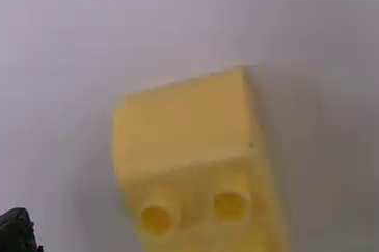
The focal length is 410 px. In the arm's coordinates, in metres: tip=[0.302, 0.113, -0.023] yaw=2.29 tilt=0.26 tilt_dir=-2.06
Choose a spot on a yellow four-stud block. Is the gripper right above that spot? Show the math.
Yellow four-stud block: pixel (188, 127)
Spot straight below the gripper: (228, 229)
Gap right in the picture ≈ -0.009 m
Gap up in the picture ≈ 0.026 m
Picture right, in the arm's axes = (cos(yaw), sin(yaw)) = (cos(2.29), sin(2.29)) = (-0.659, 0.752)
Picture up, in the arm's axes = (-sin(yaw), cos(yaw)) = (-0.752, -0.659)
Move = gap right × picture right + gap up × picture up = -0.009 × (-0.659, 0.752) + 0.026 × (-0.752, -0.659) = (-0.014, -0.024) m
Goal = tip + move = (0.302, 0.113) + (-0.014, -0.024) = (0.288, 0.089) m
Length of the move = √((-0.014)² + (-0.024)²) = 0.028 m
Lined up (within 0.02 m)? 0.028 ≥ 0.02, so no
